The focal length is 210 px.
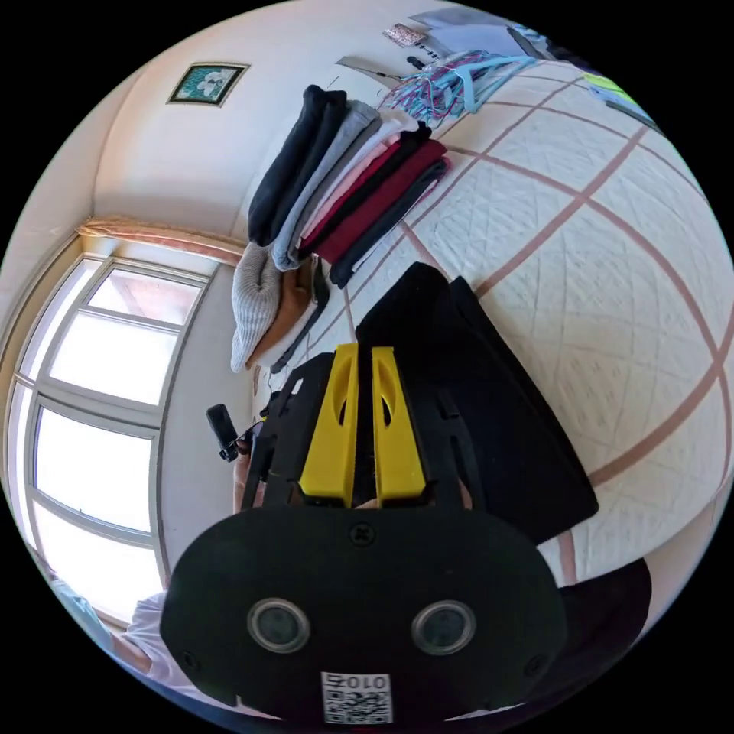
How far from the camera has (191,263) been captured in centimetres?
144.1

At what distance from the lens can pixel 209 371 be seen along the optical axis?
1156mm

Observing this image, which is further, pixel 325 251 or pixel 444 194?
pixel 325 251

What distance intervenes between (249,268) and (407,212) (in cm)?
41.5

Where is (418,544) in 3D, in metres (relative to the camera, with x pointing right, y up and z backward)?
(0.013, -0.041, -0.043)

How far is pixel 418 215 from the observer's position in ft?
1.00

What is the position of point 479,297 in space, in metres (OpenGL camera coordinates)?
(0.117, 0.085, -0.201)

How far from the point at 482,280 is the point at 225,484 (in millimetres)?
1322

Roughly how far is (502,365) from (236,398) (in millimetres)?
1380

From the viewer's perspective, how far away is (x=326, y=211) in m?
0.31

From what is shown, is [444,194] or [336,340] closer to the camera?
[444,194]

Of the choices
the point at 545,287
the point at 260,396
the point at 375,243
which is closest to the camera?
the point at 545,287

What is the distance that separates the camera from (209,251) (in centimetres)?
137.9

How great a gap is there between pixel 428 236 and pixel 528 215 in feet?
0.51

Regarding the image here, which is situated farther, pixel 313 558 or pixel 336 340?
pixel 336 340

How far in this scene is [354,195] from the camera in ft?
0.93

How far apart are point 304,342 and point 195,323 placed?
1299 millimetres

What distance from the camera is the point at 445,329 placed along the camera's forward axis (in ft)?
0.65

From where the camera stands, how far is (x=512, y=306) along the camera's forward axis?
17.1cm

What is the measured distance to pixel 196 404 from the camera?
1.03 metres

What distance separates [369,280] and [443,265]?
0.17m

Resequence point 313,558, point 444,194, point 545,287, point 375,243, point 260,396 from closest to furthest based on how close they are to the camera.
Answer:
point 313,558 → point 545,287 → point 444,194 → point 375,243 → point 260,396

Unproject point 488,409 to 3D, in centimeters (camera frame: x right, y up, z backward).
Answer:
(10.2, -2.7, -16.5)
